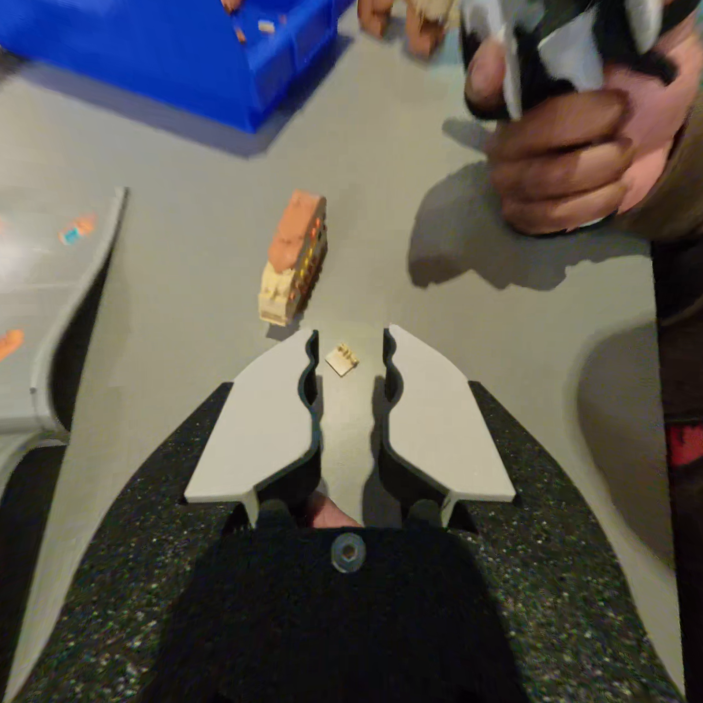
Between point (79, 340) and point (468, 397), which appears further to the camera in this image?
point (79, 340)

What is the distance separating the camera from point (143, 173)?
23.4 cm

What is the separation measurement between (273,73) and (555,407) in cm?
31.3

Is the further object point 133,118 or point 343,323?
point 133,118

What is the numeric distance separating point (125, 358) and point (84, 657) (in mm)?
174

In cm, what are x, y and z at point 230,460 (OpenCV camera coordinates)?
(-2.8, 2.6, 6.9)

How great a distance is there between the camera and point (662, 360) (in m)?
0.203

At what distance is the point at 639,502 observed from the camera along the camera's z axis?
0.164 meters

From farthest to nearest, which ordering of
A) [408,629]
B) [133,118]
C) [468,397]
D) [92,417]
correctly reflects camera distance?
[133,118] > [92,417] > [468,397] > [408,629]

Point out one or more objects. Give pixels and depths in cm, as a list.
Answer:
- blue bin (171,64): 22.5 cm
- grey table (182,243): 21.1 cm
- open instruction booklet (45,289): 17.8 cm
- partly built lego model (294,259): 15.9 cm

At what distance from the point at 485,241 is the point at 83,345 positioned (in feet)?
0.926

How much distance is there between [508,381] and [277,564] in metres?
0.178

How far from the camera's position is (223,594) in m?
0.045

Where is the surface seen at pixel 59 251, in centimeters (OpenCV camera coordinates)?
(-19.4, -6.7, 19.6)

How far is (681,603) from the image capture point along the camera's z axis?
15.6 centimetres

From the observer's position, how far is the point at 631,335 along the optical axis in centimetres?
20.3

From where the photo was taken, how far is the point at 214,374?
6.99 inches

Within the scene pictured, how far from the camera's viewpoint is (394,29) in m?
0.333
